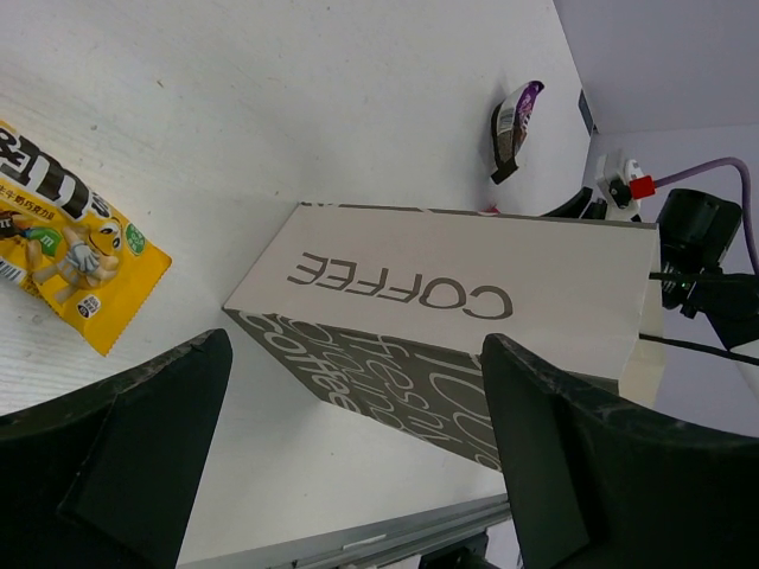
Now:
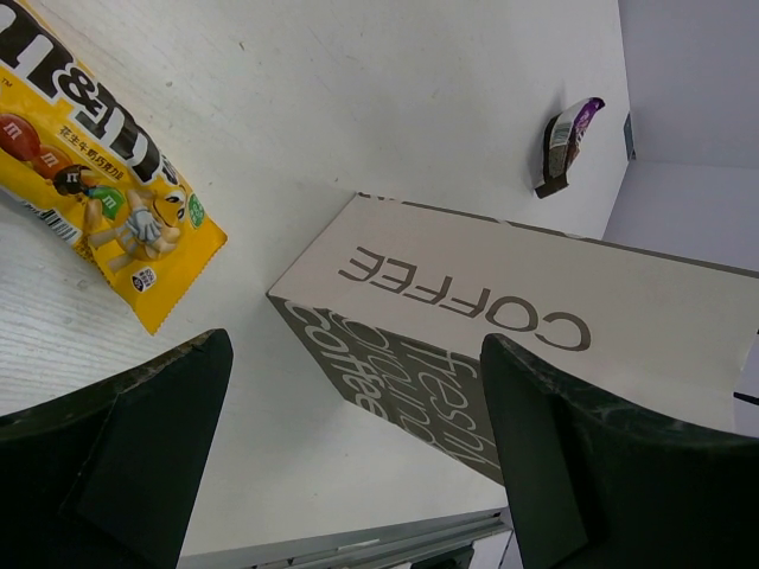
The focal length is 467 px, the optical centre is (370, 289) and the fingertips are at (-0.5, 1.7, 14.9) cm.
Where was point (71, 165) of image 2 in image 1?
[2, 212]
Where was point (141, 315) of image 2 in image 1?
[91, 340]
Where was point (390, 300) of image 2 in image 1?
[335, 298]
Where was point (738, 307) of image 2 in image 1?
[633, 258]
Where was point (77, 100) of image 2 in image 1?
[0, 154]
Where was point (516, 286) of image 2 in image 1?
[444, 267]
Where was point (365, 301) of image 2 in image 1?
[312, 302]
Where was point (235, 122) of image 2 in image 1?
[165, 154]
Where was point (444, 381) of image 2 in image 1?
[386, 365]
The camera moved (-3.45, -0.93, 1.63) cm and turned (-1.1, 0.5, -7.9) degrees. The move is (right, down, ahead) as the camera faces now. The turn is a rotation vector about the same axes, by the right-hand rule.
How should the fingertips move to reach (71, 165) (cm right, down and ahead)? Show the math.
Match in image 1: (2, 212)
Lens distortion: small
Corrected for the turn = (2, 212) rotated by (1.1, -0.5, 7.9) degrees = (9, 151)
Disparity in x = 9 − 71 = -62 px
Pixels from centre = 9 − 370 = -361 px
Depth = (focal length × move right − pixels from centre × move ahead) ÷ disparity = (467 × (-3.45) − (-361) × 1.63) ÷ (-62) = (-1611.15 − (-588.43)) ÷ (-62) = -1022.72 ÷ (-62) = 16.5 cm
Right of the camera = (x − centre x) × depth ÷ focal length = (71 − 370) × 16.5 ÷ 467 = -10.6 cm
Down from the camera = (y − centre y) × depth ÷ focal length = (165 − 289) × 16.5 ÷ 467 = -4.4 cm
Offset = (right, down, depth) − fingertips = (-10.6, -4.4, 16.5) − (-0.5, 1.7, 14.9) = (-10.1, -6.1, 1.6) cm
Between the fingers? no
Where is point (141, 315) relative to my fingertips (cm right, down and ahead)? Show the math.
Match in image 1: (91, 340)
Lens distortion: small
Corrected for the turn = (91, 340) rotated by (1.1, -0.5, 7.9) degrees = (82, 292)
Disparity in x = 82 − 141 = -59 px
Pixels from centre = 82 − 370 = -288 px
Depth = (focal length × move right − pixels from centre × move ahead) ÷ disparity = (467 × (-3.45) − (-288) × 1.63) ÷ (-59) = (-1611.15 − (-469.44)) ÷ (-59) = -1141.71 ÷ (-59) = 19.4 cm
Right of the camera = (x − centre x) × depth ÷ focal length = (141 − 370) × 19.4 ÷ 467 = -9.5 cm
Down from the camera = (y − centre y) × depth ÷ focal length = (315 − 289) × 19.4 ÷ 467 = 1.1 cm
Offset = (right, down, depth) − fingertips = (-9.5, 1.1, 19.4) − (-0.5, 1.7, 14.9) = (-9.0, -0.6, 4.5) cm
Between the fingers? no
